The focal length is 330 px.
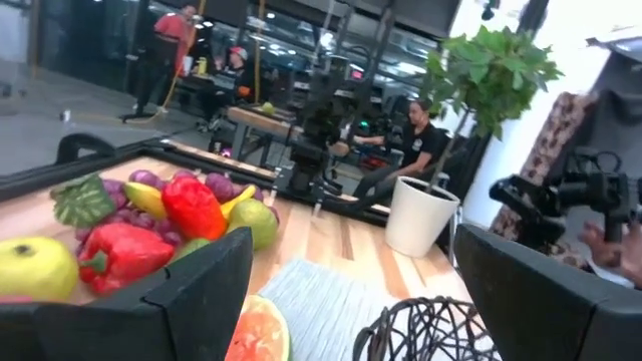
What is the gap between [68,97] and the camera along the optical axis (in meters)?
4.073

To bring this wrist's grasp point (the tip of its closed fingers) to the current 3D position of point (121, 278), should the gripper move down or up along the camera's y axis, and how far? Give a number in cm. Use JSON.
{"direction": "down", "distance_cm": 7.4}

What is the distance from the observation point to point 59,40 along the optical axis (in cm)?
406.1

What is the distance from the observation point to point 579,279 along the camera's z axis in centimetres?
6.7

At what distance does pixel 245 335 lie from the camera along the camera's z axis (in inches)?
11.63

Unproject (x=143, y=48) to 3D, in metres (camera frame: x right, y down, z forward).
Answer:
(-2.164, -1.624, 3.871)

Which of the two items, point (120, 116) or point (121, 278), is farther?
point (120, 116)

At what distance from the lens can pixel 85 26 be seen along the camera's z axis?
4012 millimetres

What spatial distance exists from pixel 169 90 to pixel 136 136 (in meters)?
0.883

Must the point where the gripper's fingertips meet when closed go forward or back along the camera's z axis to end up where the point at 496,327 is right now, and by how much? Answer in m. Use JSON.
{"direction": "back", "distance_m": 0.024}

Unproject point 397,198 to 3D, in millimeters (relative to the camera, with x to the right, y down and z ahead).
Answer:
(151, 30, 665)

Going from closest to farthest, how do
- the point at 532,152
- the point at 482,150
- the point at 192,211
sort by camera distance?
the point at 192,211
the point at 482,150
the point at 532,152

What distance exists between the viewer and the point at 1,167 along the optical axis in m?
2.138

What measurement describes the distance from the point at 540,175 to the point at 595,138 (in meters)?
0.551

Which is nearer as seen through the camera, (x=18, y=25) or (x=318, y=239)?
(x=318, y=239)

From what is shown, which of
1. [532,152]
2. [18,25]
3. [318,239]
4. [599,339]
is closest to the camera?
[599,339]

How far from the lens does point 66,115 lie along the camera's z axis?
3.466m

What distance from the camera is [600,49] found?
3199 mm

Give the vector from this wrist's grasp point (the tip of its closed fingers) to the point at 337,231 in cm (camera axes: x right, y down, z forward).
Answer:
(1.8, 7.8, 55.6)

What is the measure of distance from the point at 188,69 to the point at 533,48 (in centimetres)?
415.6

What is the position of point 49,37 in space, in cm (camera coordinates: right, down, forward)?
(-341.3, -181.8, 400.1)

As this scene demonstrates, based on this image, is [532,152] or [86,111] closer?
[532,152]

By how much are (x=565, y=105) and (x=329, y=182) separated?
3.007 metres

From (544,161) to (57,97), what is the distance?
17.802 feet

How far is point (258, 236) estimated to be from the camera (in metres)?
0.469

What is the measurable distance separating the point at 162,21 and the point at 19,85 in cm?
187.5

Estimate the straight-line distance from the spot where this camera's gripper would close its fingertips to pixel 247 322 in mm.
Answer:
242
